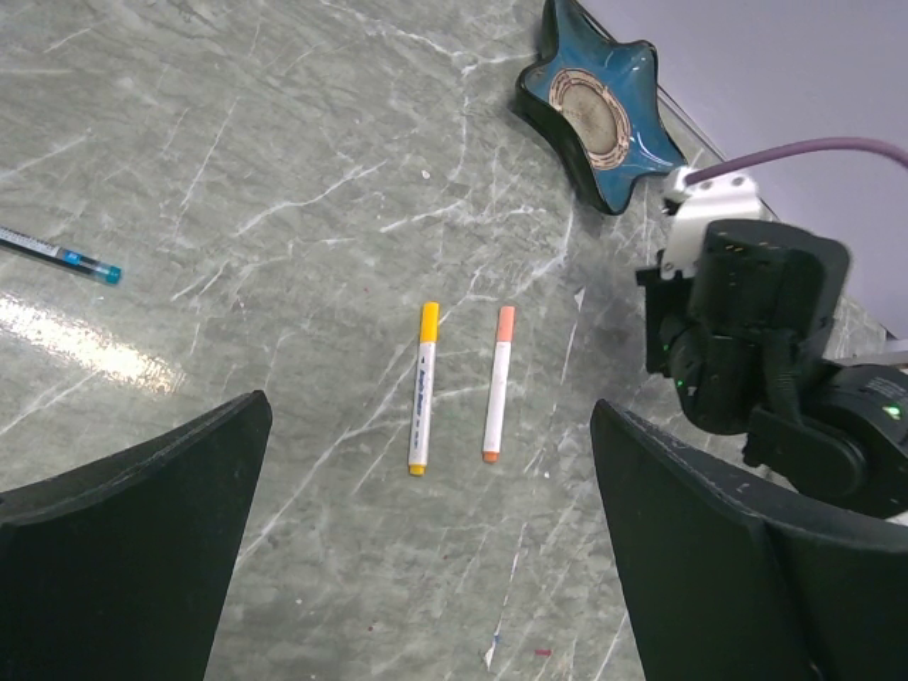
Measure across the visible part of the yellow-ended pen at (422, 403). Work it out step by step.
True size ≈ 12.4 cm
Edge pixels: (416, 474), (431, 302)
Size in the image = √((431 − 416)² + (474 − 302)²) = 173 px
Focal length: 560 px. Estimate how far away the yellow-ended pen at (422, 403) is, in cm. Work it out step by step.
Distance from the camera = focal length × true size ÷ size in the image = 560 × 12.4 ÷ 173 = 40.1 cm
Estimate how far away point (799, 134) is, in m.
0.642
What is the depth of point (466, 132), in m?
0.464
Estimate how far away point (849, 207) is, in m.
0.701
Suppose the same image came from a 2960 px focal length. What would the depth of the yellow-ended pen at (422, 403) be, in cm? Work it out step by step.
Distance from the camera = focal length × true size ÷ size in the image = 2960 × 12.4 ÷ 173 = 212.2 cm
